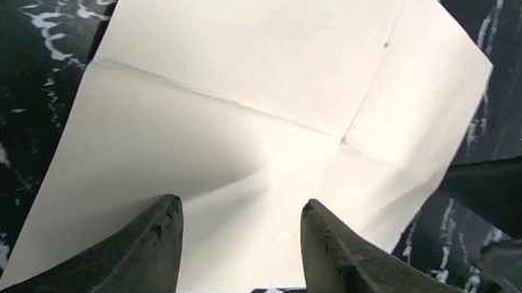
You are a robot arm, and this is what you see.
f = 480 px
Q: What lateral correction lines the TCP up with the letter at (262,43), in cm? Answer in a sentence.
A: Centering the tool tip on the letter at (262,43) calls for a sideways translation of 0.7cm right.
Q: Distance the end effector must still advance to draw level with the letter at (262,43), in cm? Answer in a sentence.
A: The forward distance from the fingertips along the tool axis to the letter at (262,43) is 3.5cm.
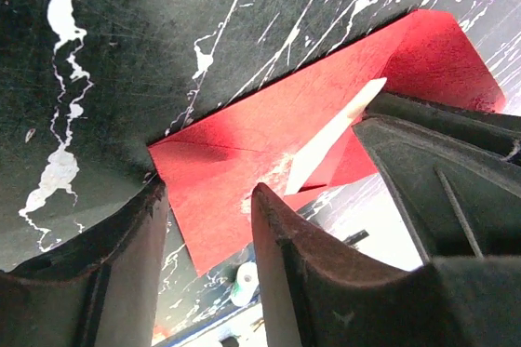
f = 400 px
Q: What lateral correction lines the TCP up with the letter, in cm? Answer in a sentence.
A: Centering the tool tip on the letter calls for a sideways translation of 6.1cm right.
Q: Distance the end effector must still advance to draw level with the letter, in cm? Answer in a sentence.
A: The forward distance from the fingertips along the tool axis to the letter is 4.4cm.
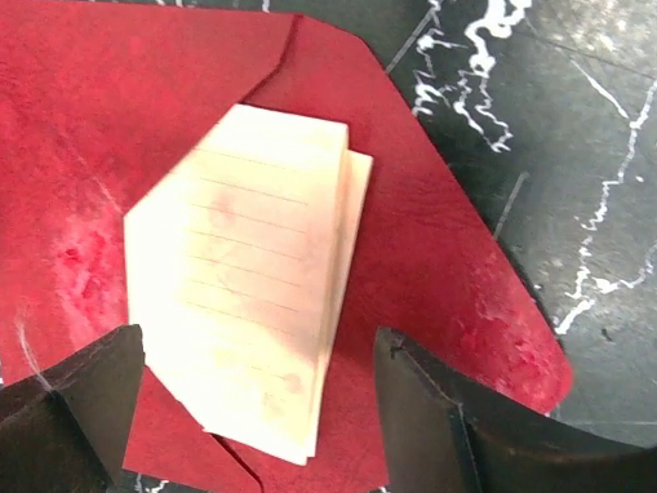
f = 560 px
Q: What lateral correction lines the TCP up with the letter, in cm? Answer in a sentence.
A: Centering the tool tip on the letter calls for a sideways translation of 0.3cm left.
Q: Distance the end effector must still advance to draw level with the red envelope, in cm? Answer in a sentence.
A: The forward distance from the fingertips along the tool axis to the red envelope is 6.2cm.
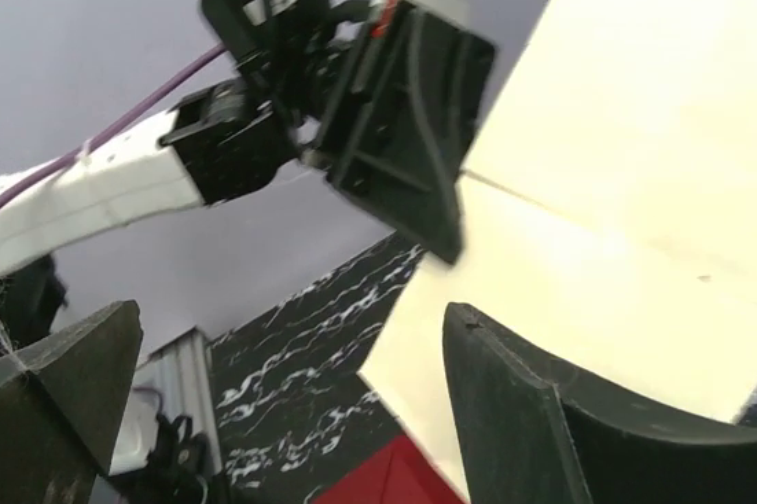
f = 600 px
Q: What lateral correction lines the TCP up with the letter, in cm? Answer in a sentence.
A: Centering the tool tip on the letter calls for a sideways translation of 12.6cm right.
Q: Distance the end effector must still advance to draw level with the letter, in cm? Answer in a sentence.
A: The forward distance from the fingertips along the tool axis to the letter is 5.1cm.
